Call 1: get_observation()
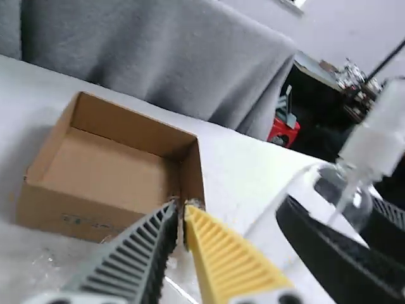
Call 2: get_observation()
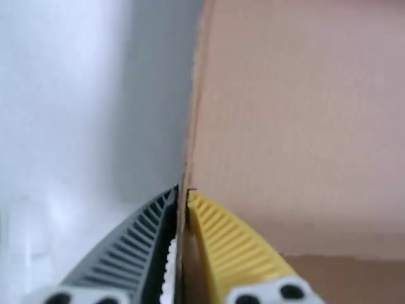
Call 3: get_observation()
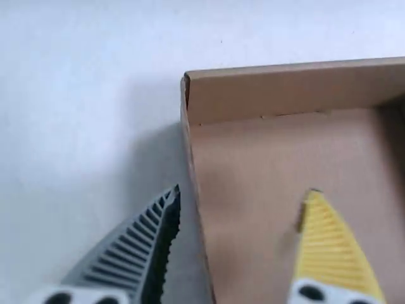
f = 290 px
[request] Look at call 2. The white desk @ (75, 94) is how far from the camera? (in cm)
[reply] The white desk @ (75, 94) sits about 13.9 centimetres away.
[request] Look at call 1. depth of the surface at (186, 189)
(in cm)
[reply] Roughly 37.2 centimetres.
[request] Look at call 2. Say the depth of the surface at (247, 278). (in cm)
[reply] The depth is 8.0 centimetres.
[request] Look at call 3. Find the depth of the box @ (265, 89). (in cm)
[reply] 15.4 centimetres, roughly.
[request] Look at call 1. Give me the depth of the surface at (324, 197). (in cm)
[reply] It's roughly 13.5 centimetres from the lens.
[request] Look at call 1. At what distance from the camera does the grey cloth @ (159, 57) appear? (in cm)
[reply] The grey cloth @ (159, 57) sits about 48.6 centimetres away.
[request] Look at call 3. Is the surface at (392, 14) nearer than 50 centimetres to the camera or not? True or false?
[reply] true
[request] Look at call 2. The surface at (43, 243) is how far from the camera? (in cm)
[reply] Estimated at 13.8 centimetres.
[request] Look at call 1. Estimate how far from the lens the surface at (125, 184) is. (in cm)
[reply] About 34.7 centimetres from the camera.
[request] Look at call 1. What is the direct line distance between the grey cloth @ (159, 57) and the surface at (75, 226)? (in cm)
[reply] Somewhere around 32.5 centimetres.
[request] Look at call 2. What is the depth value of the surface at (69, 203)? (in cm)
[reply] 14.1 centimetres from the camera.
